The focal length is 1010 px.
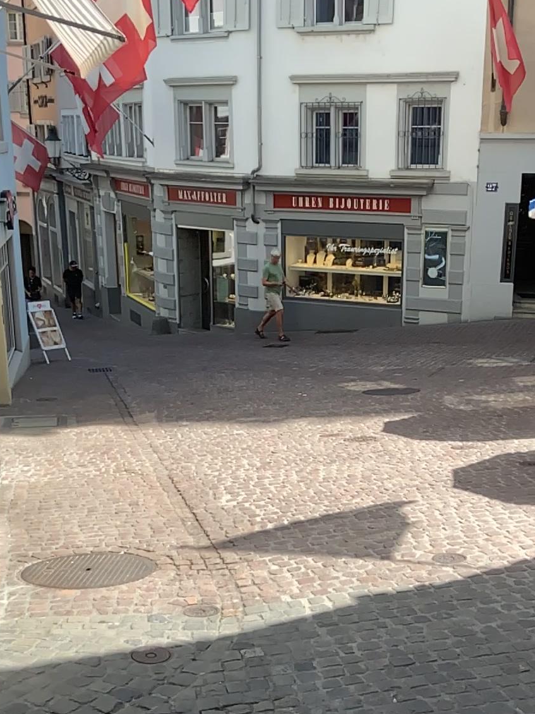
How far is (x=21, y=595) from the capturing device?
15.3 ft

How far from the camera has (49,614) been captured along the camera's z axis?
4466mm

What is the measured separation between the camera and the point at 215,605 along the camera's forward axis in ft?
15.3

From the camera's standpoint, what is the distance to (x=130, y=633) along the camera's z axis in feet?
14.1

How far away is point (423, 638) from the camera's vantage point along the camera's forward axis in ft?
13.6
